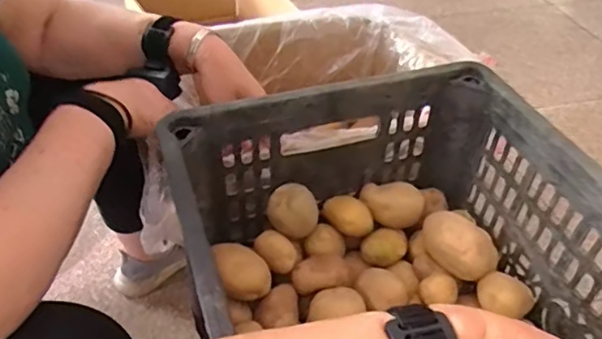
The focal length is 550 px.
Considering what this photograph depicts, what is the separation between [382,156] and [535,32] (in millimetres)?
1481

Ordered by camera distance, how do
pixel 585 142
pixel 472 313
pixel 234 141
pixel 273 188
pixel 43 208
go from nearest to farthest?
pixel 472 313
pixel 43 208
pixel 234 141
pixel 273 188
pixel 585 142

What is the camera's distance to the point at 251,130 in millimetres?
540

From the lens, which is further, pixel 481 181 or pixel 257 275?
pixel 481 181

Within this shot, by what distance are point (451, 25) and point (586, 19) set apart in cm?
49.7

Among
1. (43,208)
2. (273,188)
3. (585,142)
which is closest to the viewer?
(43,208)

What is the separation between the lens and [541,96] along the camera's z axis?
61.98 inches

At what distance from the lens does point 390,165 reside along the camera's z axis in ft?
2.079

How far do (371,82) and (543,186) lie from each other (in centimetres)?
19.1

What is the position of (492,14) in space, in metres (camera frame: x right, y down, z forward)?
(0.670, -0.545, 1.958)

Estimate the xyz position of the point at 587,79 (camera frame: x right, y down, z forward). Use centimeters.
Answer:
(84.3, -26.6, 164.7)

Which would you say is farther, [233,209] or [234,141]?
[233,209]

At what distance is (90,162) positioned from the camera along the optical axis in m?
0.475

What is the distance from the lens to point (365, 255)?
23.47 inches

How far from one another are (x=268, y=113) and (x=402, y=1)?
1564 millimetres

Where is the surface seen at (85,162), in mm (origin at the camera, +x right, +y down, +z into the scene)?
(-184, -6, 471)

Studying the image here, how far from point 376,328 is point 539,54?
66.04 inches

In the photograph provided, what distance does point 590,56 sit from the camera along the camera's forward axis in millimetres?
1745

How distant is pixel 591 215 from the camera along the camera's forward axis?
466 mm

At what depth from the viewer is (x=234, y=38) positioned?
0.849 metres

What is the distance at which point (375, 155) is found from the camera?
61.8cm

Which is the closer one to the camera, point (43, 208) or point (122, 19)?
point (43, 208)

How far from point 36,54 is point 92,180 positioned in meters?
0.260
